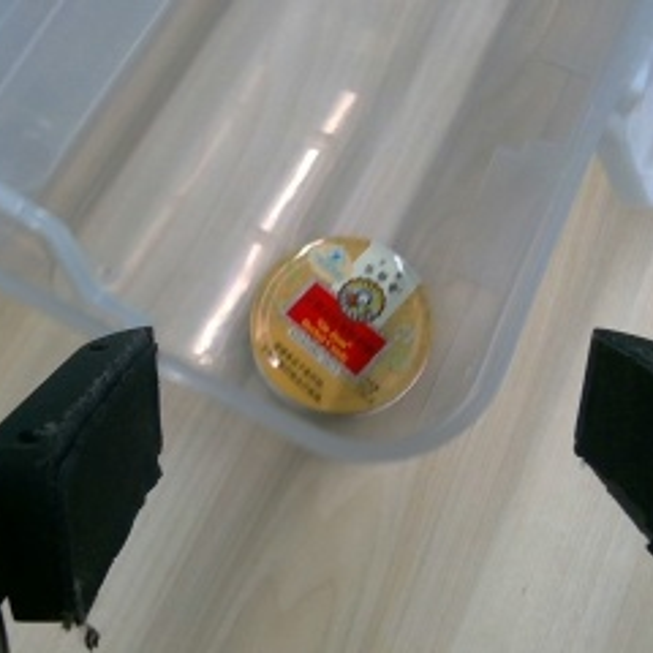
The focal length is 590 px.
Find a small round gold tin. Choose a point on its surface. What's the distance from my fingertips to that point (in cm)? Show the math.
Where the fingertips would meet: pixel (368, 366), depth: about 11.4 cm
Small round gold tin: pixel (341, 325), depth: about 22.3 cm
Forward = object depth - fingertip depth = 22.3 - 11.4 = 10.9 cm
Right of the fingertips: about -0.1 cm
Down from the fingertips: about -0.8 cm
Straight-line distance = sqrt(forward^2 + right^2 + down^2) = sqrt(10.9^2 + (-0.1)^2 + (-0.8)^2) = 10.9 cm
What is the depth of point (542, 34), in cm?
29.3
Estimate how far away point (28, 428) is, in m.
0.067
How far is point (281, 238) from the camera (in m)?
0.264
